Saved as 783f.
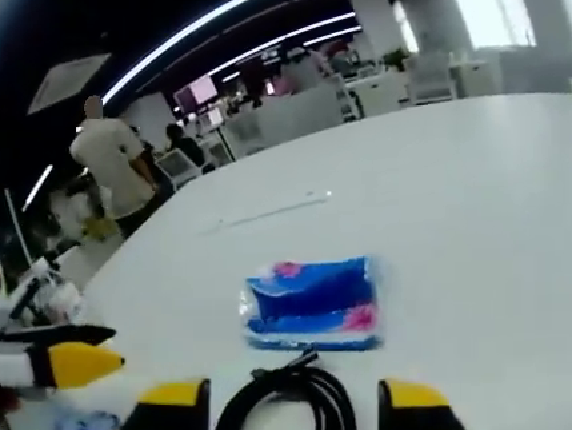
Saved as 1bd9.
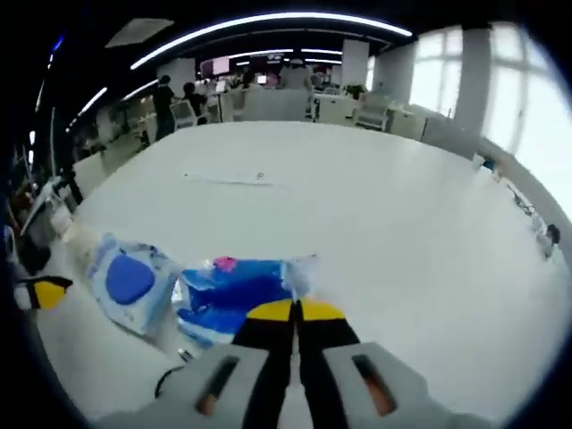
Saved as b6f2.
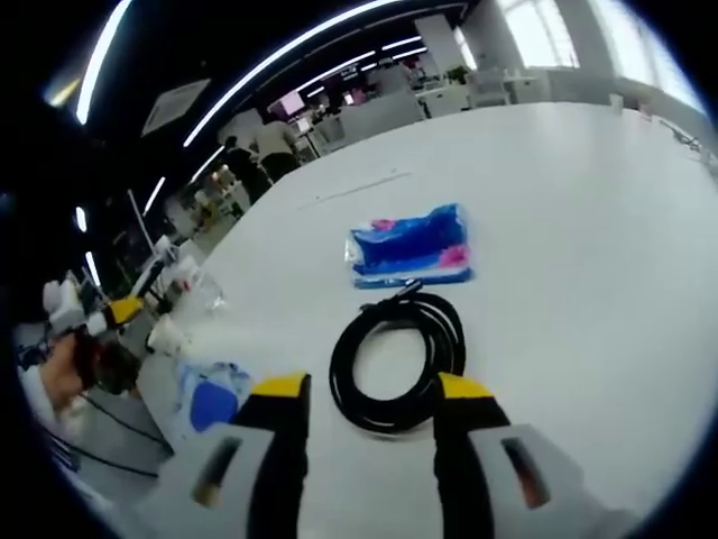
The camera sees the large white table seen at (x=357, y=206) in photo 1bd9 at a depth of 0.32 meters.
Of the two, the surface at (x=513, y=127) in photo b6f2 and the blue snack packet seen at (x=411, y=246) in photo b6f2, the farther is the surface at (x=513, y=127) in photo b6f2.
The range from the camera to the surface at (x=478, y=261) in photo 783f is 0.22 meters.
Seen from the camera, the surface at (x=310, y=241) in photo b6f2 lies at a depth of 0.40 meters.
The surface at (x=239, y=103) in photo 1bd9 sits 2.18 meters from the camera.
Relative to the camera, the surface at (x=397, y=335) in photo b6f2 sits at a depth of 0.20 meters.
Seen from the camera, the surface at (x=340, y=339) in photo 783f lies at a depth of 0.21 meters.
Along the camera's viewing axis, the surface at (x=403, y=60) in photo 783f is 2.44 meters out.
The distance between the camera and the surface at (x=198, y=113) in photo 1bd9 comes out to 2.43 meters.
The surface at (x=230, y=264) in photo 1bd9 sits 0.17 meters from the camera.
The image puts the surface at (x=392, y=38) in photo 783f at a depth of 4.18 meters.
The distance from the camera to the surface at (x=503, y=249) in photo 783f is 0.22 meters.
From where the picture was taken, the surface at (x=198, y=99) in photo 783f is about 3.33 meters away.
